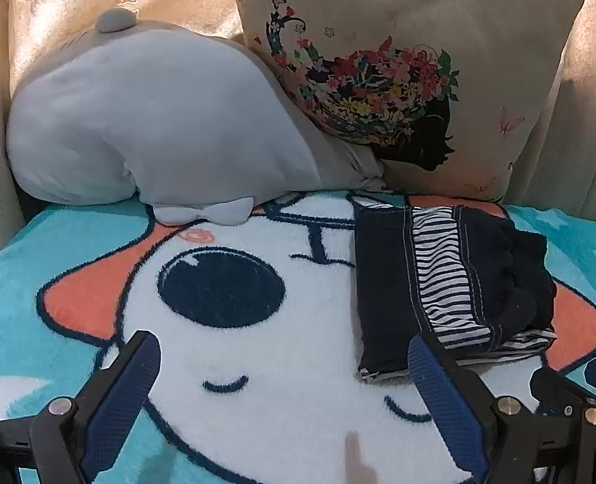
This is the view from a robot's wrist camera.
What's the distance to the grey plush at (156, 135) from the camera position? 28.4 cm.
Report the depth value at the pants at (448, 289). It's roughly 20.4 cm from the lens.
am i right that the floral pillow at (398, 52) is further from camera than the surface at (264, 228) no
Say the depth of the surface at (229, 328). Close to 22.6 cm.
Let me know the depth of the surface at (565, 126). The camera is 34.6 cm from the surface at (565, 126).
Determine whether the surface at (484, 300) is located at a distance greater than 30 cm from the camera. no
